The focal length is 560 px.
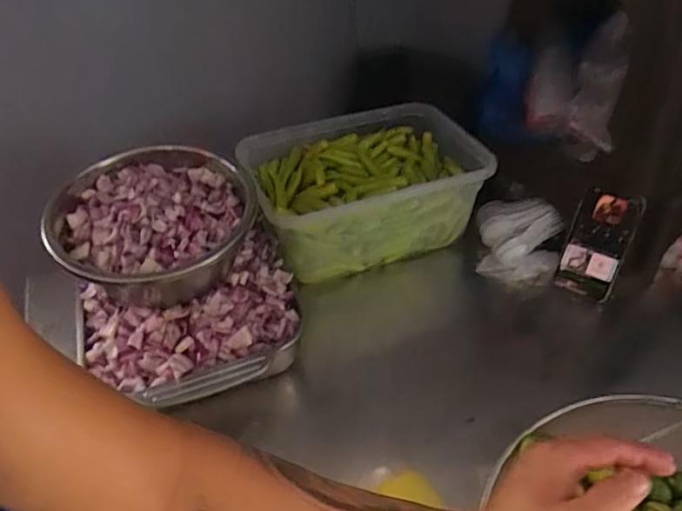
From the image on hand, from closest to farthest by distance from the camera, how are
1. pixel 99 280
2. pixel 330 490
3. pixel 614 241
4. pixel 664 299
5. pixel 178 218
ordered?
pixel 330 490
pixel 99 280
pixel 178 218
pixel 614 241
pixel 664 299

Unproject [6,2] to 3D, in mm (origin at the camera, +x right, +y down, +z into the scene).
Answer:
(-490, -371, 819)

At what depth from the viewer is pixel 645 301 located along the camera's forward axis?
86.5 centimetres

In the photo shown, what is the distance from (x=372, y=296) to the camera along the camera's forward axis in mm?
892

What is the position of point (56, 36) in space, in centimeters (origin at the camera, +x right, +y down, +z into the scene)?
(-44.1, -34.0, 86.6)

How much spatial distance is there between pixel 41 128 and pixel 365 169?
1.784 feet

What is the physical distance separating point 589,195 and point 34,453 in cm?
72.1

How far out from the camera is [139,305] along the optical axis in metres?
0.692

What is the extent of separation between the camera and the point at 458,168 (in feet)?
2.855

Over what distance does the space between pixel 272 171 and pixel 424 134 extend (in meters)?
0.260

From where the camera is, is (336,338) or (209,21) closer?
(209,21)

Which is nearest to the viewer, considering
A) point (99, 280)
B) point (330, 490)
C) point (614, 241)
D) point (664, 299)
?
point (330, 490)

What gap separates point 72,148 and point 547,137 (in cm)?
76.7

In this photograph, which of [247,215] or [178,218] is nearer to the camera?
[178,218]

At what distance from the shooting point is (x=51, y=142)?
3.065 ft

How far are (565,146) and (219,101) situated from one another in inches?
21.23

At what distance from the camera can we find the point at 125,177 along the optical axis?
0.738 metres

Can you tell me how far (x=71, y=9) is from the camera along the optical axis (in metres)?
0.849

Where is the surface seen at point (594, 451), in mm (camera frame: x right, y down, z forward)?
(179, 139, 395)

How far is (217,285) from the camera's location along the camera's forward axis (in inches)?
28.23

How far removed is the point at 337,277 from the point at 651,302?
490mm

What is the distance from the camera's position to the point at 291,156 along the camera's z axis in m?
0.907

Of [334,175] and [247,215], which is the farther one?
[334,175]
